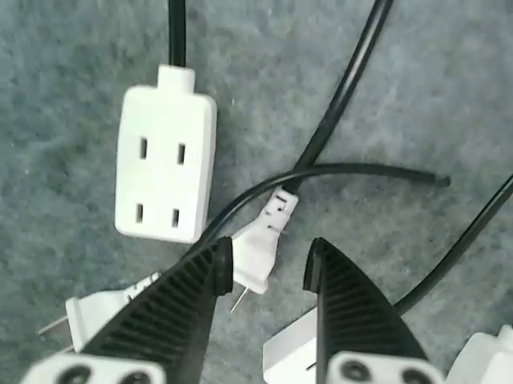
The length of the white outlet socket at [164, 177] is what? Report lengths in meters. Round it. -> 0.06
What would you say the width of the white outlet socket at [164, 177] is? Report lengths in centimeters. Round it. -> 3
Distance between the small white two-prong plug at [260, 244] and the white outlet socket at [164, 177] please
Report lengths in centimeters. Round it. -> 4
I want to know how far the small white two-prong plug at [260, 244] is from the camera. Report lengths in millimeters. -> 136
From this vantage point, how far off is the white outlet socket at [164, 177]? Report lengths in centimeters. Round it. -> 12
